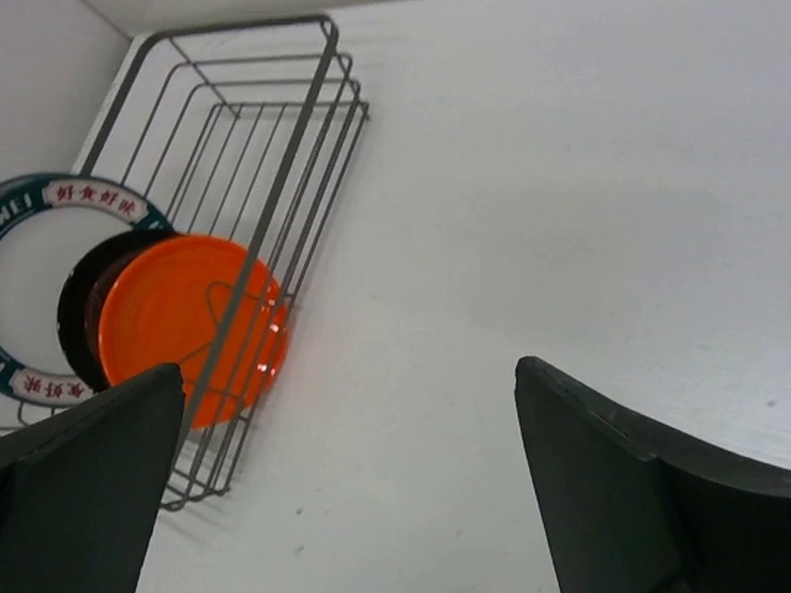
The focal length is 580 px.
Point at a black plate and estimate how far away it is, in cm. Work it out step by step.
Position in the image: (94, 275)
Edges: (72, 367), (132, 232)
Size in pixels = sqrt((132 - 72)^2 + (367 - 232)^2) = 148 px
Physical size: about 11.5 cm
Depth = focal length * physical size / size in pixels = 580 * 11.5 / 148 = 45.1 cm
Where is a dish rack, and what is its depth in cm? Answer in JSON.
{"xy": [234, 121], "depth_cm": 63.8}
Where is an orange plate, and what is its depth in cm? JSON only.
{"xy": [168, 300], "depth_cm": 43.2}
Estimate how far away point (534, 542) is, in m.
0.356
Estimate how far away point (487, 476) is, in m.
0.383
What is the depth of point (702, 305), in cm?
35.8
